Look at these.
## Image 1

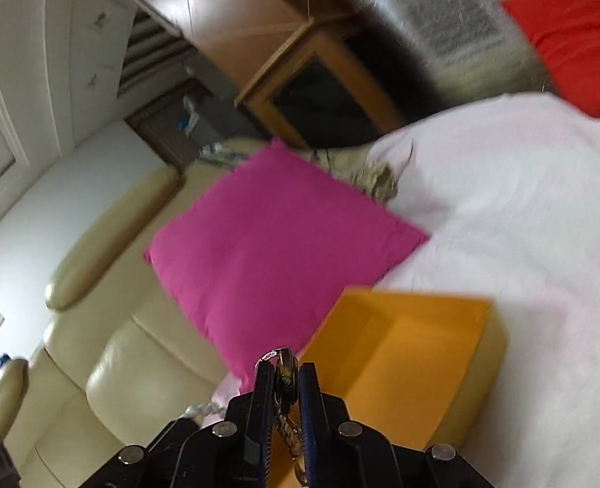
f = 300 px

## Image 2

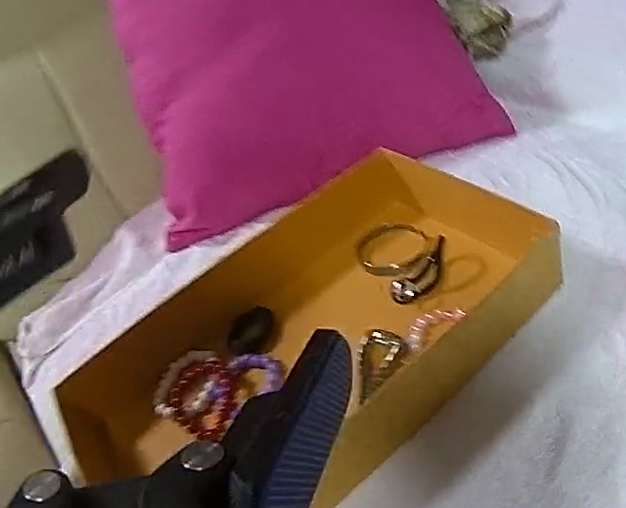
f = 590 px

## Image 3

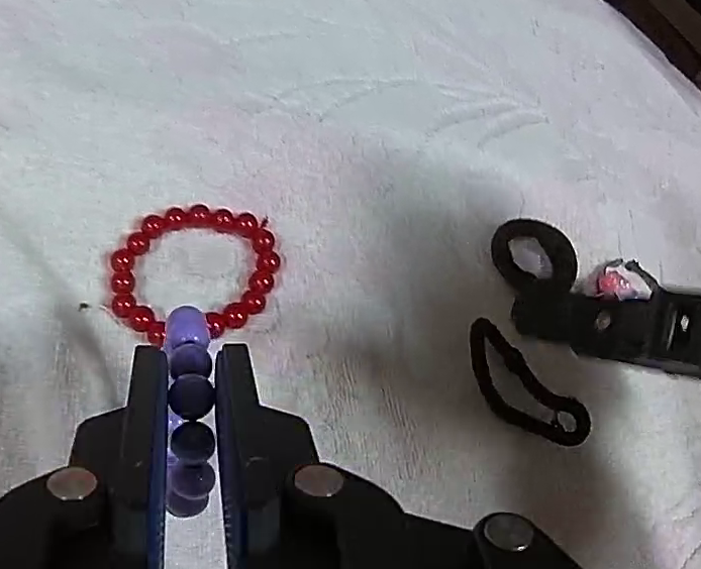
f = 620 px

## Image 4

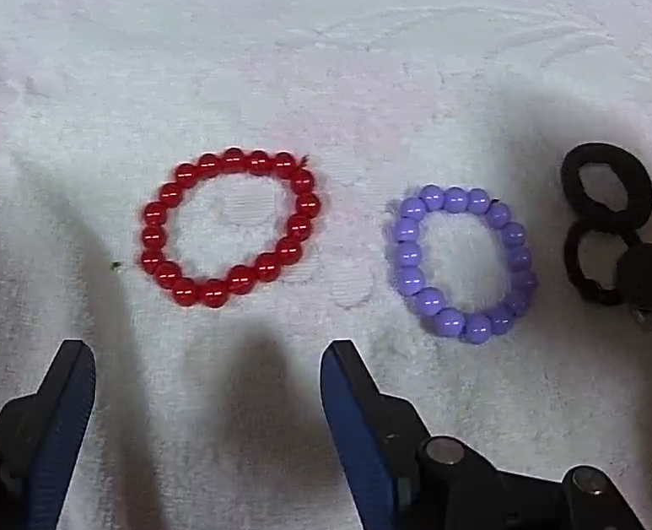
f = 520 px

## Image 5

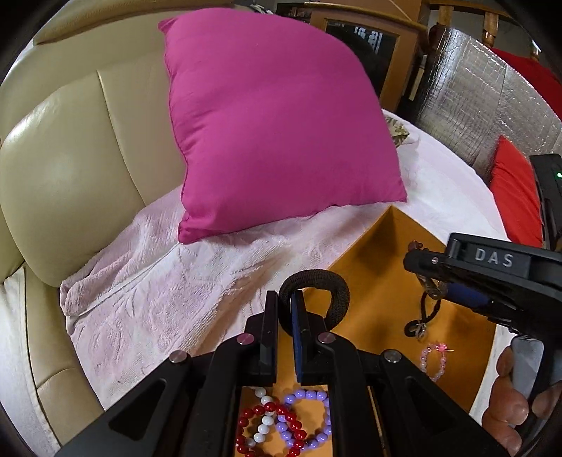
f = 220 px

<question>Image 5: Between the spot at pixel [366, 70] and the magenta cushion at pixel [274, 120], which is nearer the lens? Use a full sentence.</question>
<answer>Between the spot at pixel [366, 70] and the magenta cushion at pixel [274, 120], the nearer to the camera turns out to be the magenta cushion at pixel [274, 120].</answer>
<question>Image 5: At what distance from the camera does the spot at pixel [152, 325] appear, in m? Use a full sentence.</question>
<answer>The range from the camera to the spot at pixel [152, 325] is 0.181 m.</answer>
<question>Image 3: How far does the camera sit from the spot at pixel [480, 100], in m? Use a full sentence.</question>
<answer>The distance between the lens and the spot at pixel [480, 100] is 0.362 m.</answer>
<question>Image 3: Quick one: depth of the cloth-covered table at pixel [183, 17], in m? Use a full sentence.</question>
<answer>Measured from the camera, the cloth-covered table at pixel [183, 17] is 0.305 m away.</answer>
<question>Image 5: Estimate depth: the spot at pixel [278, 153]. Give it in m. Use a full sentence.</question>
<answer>The spot at pixel [278, 153] is at a depth of 0.205 m.</answer>
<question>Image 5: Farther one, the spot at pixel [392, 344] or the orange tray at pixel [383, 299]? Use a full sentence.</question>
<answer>Between the orange tray at pixel [383, 299] and the spot at pixel [392, 344], the one that lies farther from the camera is the orange tray at pixel [383, 299].</answer>
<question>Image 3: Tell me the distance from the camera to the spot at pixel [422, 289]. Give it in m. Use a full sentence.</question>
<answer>From the lens, the spot at pixel [422, 289] is about 0.258 m away.</answer>
